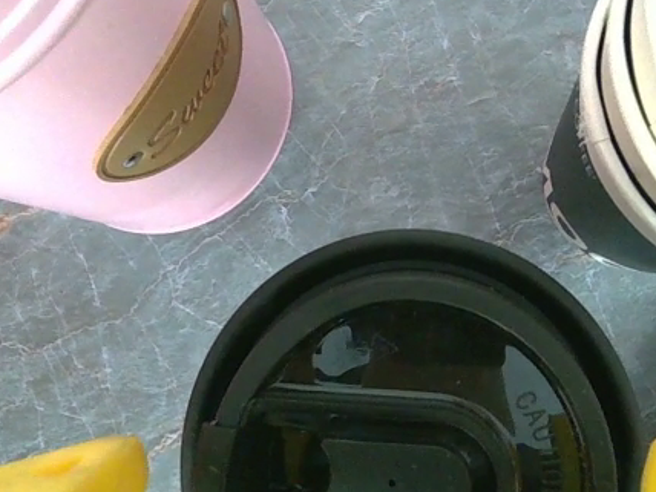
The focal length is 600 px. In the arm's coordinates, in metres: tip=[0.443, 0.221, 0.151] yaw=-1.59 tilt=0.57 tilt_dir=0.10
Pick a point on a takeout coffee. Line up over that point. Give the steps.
Takeout coffee: pixel (405, 431)
Spot straight below the gripper: (401, 452)
Gap right in the picture ≈ 0.000 m
Gap up in the picture ≈ 0.004 m
Picture right, in the arm's axes = (cos(yaw), sin(yaw)) = (cos(-1.59), sin(-1.59)) = (-0.019, -1.000)
Picture up, in the arm's axes = (-sin(yaw), cos(yaw)) = (1.000, -0.019)
Move = gap right × picture right + gap up × picture up = 0.000 × (-0.019, -1.000) + 0.004 × (1.000, -0.019) = (0.004, 0.000) m
New position = tip + move = (0.443, 0.221) + (0.004, 0.000) = (0.447, 0.221) m
Distance to move = √(0.004² + 0.000²) = 0.004 m
Already lined up (within 0.02 m)? 0.004 < 0.02, so yes
